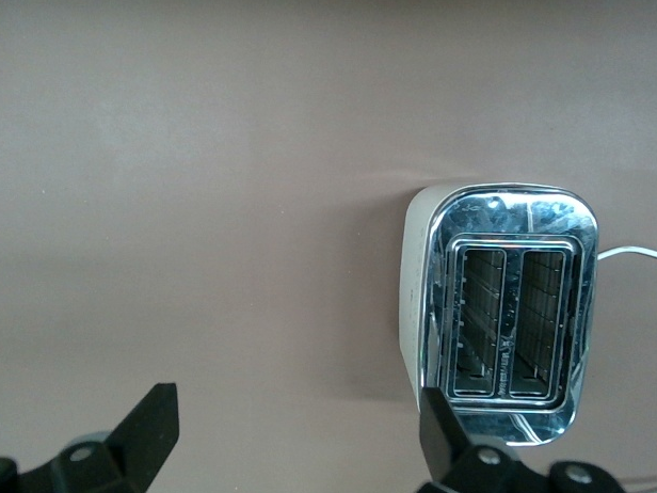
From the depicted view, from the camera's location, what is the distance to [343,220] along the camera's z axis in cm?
54.3

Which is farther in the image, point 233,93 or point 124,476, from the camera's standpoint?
point 233,93

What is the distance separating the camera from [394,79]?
20.20 inches

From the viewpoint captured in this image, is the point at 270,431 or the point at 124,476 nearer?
the point at 124,476

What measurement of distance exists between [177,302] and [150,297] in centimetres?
3.8

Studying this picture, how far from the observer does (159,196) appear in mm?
550

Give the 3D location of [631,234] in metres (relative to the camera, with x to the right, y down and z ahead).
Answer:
(0.393, -0.016, 0.528)

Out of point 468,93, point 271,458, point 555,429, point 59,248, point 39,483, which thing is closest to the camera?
point 39,483

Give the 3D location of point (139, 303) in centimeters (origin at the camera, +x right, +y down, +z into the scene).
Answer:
(-26.4, 8.0, 57.4)

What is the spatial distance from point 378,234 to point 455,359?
21.0cm

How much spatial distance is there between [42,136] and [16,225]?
129mm

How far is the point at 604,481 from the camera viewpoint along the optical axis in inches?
3.65

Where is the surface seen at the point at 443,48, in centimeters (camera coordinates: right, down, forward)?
(14.2, -24.5, 50.5)

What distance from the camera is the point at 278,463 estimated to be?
60.4 centimetres

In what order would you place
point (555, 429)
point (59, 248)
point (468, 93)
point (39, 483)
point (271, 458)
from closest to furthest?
point (39, 483)
point (555, 429)
point (468, 93)
point (59, 248)
point (271, 458)

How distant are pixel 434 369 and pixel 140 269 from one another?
0.410m

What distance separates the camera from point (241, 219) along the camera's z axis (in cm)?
55.0

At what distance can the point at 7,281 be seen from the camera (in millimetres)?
576

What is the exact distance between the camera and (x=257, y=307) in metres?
0.568

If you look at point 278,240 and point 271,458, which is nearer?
point 278,240

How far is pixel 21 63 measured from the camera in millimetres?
531

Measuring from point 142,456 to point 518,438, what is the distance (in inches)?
14.59

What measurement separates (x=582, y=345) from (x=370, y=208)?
0.281 metres
